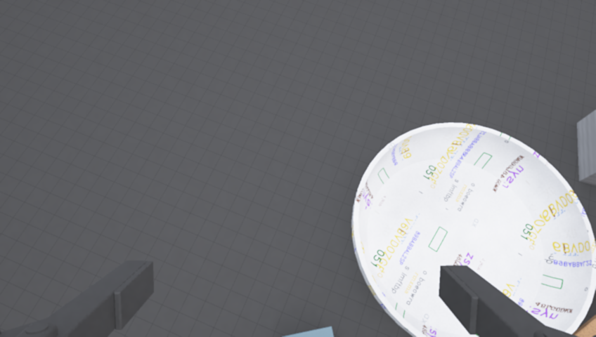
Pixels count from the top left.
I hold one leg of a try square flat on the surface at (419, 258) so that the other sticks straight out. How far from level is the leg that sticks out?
90 deg.
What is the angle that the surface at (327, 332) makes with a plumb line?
90 deg.
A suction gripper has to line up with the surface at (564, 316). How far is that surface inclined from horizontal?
80 deg.
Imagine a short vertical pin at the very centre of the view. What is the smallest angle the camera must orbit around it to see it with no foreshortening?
67 deg.
